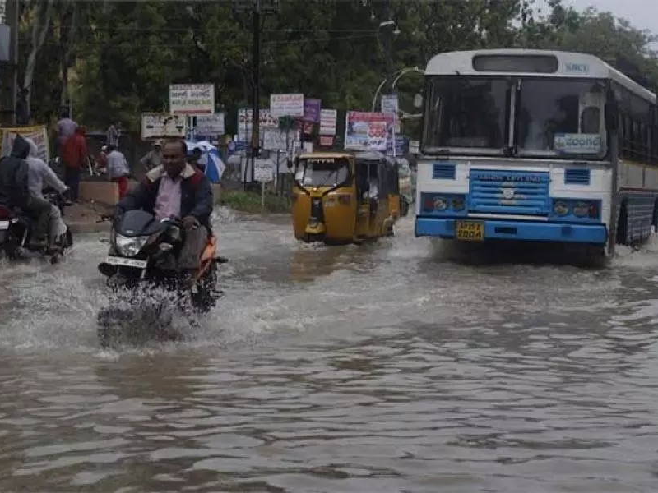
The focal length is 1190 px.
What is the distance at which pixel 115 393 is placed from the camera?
7618 mm

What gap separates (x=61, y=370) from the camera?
8398 millimetres

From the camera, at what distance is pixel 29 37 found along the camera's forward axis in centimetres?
3401

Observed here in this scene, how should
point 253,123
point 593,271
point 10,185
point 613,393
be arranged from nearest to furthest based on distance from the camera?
1. point 613,393
2. point 10,185
3. point 593,271
4. point 253,123

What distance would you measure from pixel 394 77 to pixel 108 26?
1138 cm

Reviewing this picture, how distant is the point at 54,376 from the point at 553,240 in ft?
32.6

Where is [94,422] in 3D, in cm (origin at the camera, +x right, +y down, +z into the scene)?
(-134, 101, 679)

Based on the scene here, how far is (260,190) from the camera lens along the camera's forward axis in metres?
39.6

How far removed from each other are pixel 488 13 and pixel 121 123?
1604cm

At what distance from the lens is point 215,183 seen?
36075 millimetres

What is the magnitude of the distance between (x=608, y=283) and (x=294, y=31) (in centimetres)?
2999

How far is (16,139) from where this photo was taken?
47.9ft

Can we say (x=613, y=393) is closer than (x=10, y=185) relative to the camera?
Yes

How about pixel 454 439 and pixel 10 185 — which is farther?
pixel 10 185

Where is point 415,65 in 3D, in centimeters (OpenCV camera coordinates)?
(363, -759, 4962)

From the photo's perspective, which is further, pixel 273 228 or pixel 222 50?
pixel 222 50

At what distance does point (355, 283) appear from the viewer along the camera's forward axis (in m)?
14.7

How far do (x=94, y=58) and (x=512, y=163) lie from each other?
29.8 meters

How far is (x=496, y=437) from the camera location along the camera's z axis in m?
6.54

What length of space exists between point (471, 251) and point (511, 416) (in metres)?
12.1

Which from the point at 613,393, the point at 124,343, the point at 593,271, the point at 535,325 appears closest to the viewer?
the point at 613,393

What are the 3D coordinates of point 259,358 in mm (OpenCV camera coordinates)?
(-533, 862, 9116)

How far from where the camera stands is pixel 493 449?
6256 millimetres
